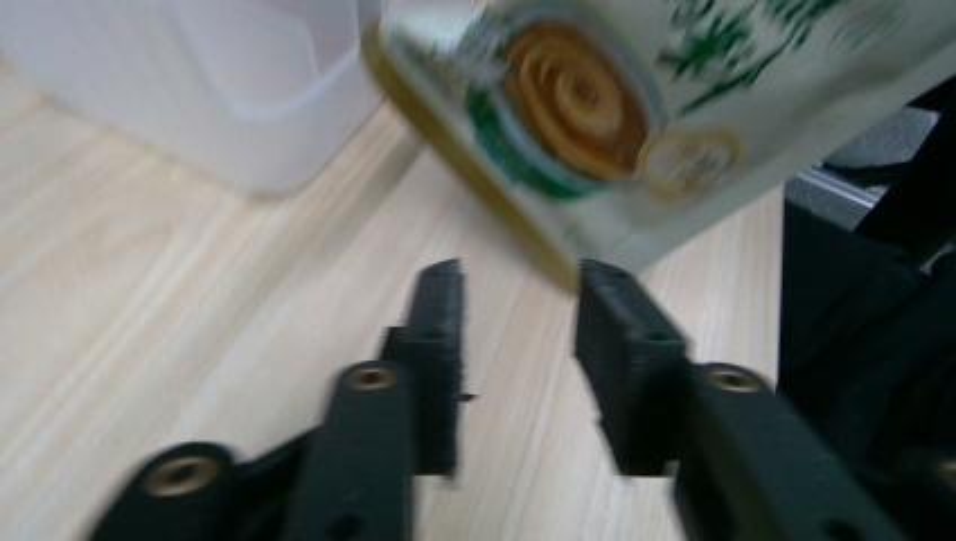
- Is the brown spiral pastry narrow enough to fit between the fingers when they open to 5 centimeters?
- Yes
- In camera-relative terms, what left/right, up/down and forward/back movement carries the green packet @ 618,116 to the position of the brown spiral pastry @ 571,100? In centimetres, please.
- Left by 1.4 centimeters; up by 0.5 centimeters; forward by 0.2 centimeters
